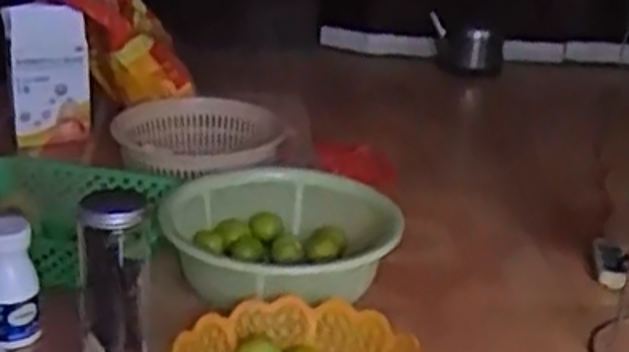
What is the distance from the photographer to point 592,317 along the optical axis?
1648 mm

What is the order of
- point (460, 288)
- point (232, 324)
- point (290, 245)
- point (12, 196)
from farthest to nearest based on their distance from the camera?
point (460, 288)
point (12, 196)
point (290, 245)
point (232, 324)

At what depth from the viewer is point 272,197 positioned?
1.010 meters

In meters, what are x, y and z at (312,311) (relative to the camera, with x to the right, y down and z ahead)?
(-0.001, 0.118, 0.805)

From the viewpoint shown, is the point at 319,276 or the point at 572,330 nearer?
the point at 319,276

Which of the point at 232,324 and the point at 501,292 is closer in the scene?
the point at 232,324

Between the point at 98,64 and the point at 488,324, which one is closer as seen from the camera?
the point at 98,64

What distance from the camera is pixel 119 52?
120.4 centimetres

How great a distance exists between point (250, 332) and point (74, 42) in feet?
1.837

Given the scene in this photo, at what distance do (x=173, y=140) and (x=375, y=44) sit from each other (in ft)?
5.913

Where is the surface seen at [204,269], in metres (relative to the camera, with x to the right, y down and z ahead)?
(-0.100, 0.085, 0.850)

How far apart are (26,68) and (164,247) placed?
0.396m

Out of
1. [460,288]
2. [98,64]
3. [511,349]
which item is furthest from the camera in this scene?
[460,288]

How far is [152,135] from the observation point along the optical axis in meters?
1.203

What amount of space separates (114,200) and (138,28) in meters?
0.585

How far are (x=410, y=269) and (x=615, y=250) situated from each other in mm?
461

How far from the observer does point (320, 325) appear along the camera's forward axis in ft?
2.607

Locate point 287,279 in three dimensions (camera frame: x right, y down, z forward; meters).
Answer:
(-0.024, 0.091, 0.820)

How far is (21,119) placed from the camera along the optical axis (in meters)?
1.217

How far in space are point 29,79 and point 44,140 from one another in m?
0.082

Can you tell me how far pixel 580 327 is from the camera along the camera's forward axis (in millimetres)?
1648

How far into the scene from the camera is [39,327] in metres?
0.838

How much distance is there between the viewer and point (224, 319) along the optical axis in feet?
2.536
